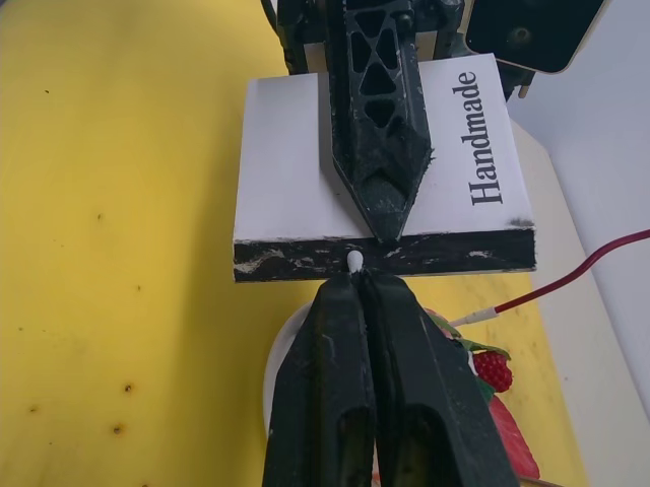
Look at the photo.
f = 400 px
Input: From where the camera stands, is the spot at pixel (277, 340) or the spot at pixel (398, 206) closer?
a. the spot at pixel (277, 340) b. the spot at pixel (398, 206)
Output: b.
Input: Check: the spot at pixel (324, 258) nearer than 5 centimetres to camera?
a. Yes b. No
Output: b.
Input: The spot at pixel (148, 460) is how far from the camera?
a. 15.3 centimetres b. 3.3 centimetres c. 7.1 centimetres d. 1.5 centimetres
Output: a.
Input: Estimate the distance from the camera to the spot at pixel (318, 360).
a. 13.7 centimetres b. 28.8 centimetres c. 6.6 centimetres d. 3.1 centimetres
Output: c.
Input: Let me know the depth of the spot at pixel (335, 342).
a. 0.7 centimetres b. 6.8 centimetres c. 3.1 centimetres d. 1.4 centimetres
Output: b.
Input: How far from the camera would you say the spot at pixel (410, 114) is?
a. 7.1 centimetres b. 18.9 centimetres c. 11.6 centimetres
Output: c.
